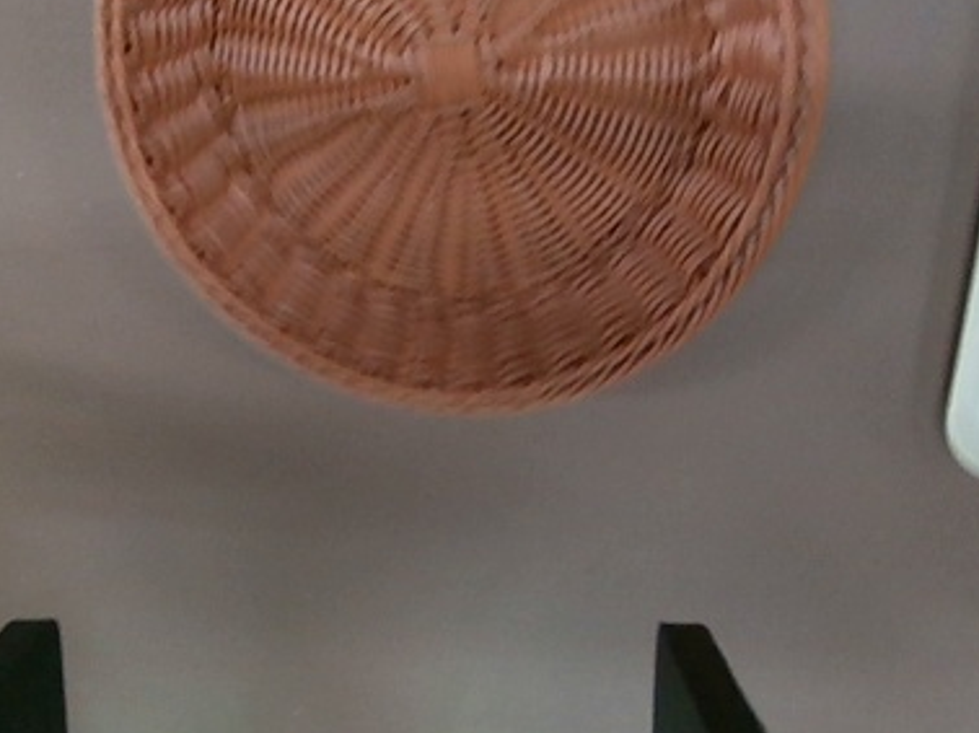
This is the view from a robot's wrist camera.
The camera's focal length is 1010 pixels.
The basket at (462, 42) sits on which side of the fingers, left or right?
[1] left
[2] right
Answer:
[2] right
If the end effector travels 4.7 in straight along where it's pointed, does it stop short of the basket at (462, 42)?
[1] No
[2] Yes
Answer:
[2] Yes
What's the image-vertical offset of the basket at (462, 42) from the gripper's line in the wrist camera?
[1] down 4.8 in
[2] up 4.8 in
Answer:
[2] up 4.8 in
